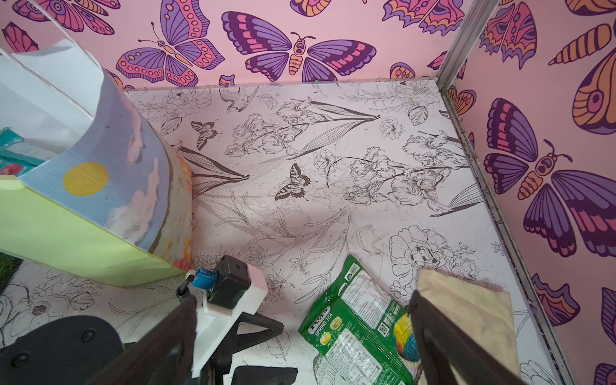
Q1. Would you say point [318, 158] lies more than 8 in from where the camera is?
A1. yep

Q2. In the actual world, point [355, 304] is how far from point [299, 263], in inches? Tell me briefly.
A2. Taking depth into account, point [355, 304] and point [299, 263] are 4.3 in apart.

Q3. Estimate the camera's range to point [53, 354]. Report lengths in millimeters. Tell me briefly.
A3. In this image, the depth of point [53, 354] is roughly 125 mm.

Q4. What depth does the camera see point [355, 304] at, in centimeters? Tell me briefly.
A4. Point [355, 304] sits 31.2 cm from the camera.

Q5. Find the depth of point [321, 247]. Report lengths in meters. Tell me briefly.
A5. Relative to the camera, point [321, 247] sits at a depth of 0.383 m.

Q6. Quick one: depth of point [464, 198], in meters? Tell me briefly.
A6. Looking through the camera, point [464, 198] is about 0.412 m away.

